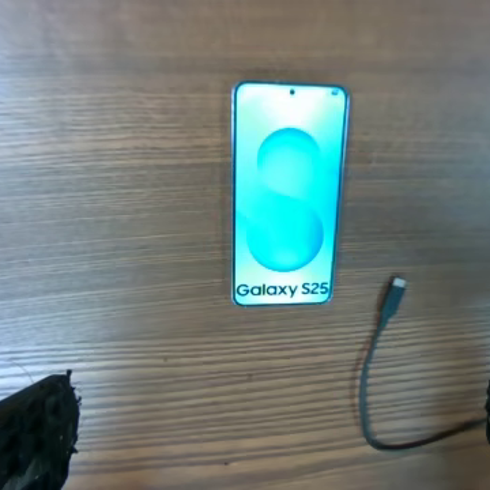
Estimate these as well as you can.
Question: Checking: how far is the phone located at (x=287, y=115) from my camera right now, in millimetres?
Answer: 269mm.

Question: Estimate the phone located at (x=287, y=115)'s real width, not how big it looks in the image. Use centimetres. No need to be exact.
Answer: 7cm.

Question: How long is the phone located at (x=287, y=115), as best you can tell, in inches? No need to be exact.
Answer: 6in.

